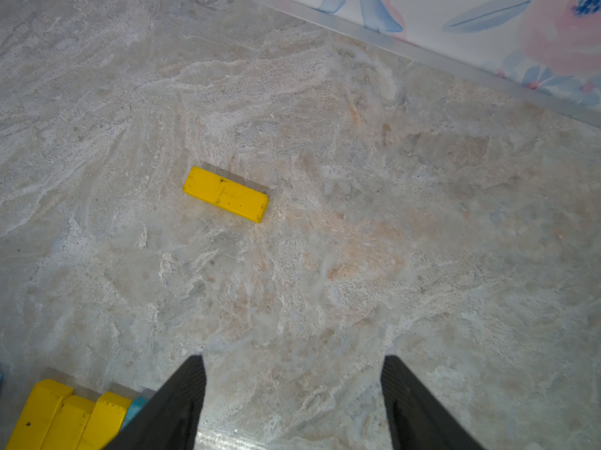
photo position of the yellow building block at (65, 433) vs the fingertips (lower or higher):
lower
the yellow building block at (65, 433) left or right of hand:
left
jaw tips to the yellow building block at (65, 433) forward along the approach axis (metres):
0.063
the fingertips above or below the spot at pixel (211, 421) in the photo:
above
